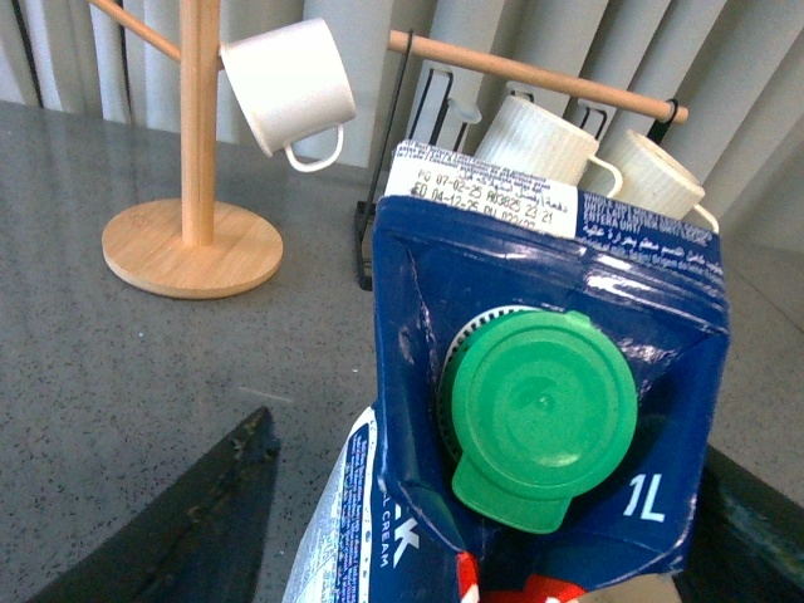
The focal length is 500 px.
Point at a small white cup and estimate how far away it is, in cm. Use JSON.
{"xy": [288, 86], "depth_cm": 30.6}
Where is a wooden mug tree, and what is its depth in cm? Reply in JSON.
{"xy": [187, 190], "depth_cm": 35.3}
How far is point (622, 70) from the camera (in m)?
0.546
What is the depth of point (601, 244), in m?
0.090
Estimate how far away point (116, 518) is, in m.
0.220
